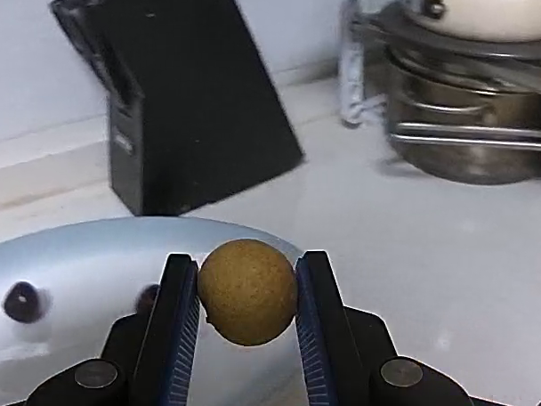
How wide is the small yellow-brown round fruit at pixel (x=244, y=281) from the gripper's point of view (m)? Approx. 0.020 metres
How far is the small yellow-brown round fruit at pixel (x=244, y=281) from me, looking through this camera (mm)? Approx. 109 millimetres
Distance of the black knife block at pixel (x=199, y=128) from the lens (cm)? Approx. 45.4 centimetres
